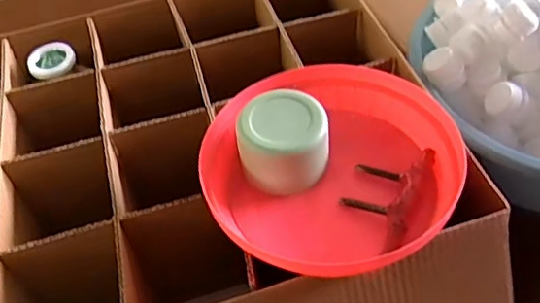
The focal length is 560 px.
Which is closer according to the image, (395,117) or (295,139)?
(295,139)

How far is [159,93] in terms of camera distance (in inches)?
28.55

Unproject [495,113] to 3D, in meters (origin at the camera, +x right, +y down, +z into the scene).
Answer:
(0.260, -0.044, 0.646)

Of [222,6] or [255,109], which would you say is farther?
[222,6]

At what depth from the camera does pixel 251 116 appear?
520mm

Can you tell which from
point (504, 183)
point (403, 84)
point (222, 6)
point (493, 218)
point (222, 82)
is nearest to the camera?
point (493, 218)

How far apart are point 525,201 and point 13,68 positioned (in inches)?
26.88

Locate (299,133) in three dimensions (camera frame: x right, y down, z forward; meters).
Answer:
(0.027, -0.016, 0.513)

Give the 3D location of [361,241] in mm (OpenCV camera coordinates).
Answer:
(80, 78, 487)

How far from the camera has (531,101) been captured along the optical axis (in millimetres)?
647

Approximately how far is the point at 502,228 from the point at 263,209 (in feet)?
0.714

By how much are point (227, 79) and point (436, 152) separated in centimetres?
30.8

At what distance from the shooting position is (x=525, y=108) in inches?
24.88

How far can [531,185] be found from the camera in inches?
24.78

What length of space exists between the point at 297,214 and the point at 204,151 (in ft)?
0.345

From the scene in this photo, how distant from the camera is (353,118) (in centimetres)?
60.2

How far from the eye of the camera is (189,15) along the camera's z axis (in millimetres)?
813

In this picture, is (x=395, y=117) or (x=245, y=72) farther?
(x=245, y=72)

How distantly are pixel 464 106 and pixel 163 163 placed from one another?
0.372 m

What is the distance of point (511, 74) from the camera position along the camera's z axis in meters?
0.692

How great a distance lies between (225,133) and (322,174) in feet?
0.338

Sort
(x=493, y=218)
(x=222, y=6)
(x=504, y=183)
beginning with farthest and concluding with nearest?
(x=222, y=6), (x=504, y=183), (x=493, y=218)

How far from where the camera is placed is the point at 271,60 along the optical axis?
748 mm
